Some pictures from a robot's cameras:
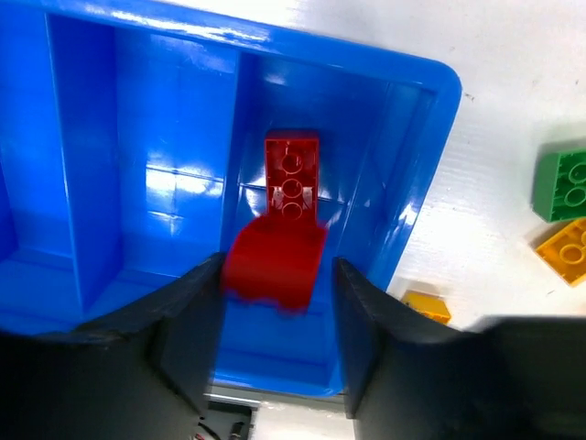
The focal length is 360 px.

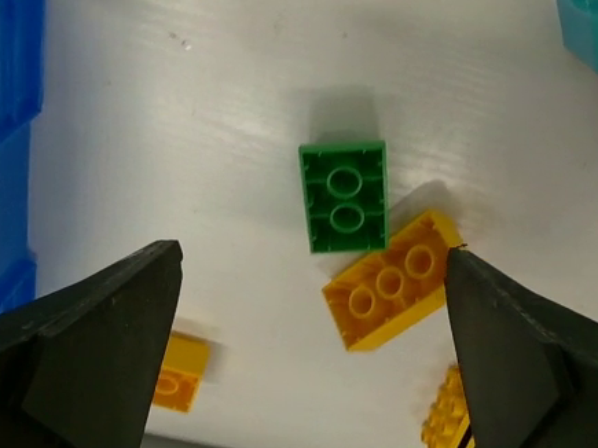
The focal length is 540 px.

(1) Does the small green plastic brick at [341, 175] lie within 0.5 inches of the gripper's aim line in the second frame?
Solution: No.
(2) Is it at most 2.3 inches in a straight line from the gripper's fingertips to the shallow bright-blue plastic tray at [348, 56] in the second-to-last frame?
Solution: No.
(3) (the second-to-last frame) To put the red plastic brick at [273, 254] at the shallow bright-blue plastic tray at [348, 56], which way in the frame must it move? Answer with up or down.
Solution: Up.
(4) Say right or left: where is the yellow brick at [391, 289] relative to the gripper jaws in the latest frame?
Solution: Right.
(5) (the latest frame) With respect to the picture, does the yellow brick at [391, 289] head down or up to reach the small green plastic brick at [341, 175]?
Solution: Up.
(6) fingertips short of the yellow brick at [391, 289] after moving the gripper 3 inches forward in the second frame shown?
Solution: No.
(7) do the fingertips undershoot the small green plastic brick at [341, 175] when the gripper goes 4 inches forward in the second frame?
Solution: No.
